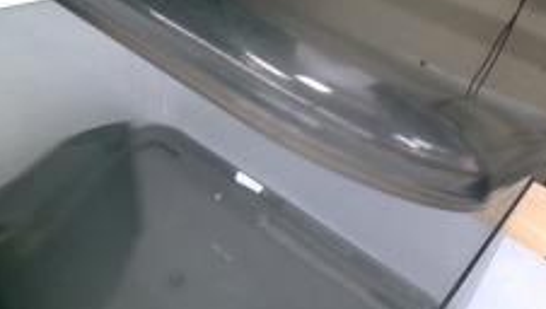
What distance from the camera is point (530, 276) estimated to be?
0.280 meters

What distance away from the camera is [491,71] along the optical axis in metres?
1.365

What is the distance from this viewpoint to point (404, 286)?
0.878ft

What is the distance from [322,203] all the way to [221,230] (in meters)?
0.060

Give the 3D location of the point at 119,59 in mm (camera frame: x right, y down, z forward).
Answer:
(-89, -56, 312)

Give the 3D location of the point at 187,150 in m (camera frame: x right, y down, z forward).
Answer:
(-0.053, -0.003, 0.334)

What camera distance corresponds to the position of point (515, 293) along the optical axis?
268 millimetres

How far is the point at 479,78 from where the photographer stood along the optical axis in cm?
140.0

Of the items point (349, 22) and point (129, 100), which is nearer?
point (129, 100)

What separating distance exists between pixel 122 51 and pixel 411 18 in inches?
50.45

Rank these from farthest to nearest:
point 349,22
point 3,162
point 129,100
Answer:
point 349,22
point 129,100
point 3,162

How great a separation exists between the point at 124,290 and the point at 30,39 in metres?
0.132

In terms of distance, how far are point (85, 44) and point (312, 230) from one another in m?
0.160

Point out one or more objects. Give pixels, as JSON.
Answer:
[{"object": "lid", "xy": [286, 80]}]

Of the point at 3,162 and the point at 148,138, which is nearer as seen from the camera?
the point at 3,162

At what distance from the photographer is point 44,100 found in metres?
0.290

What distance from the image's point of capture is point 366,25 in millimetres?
1558

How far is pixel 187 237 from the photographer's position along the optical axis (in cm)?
27.8
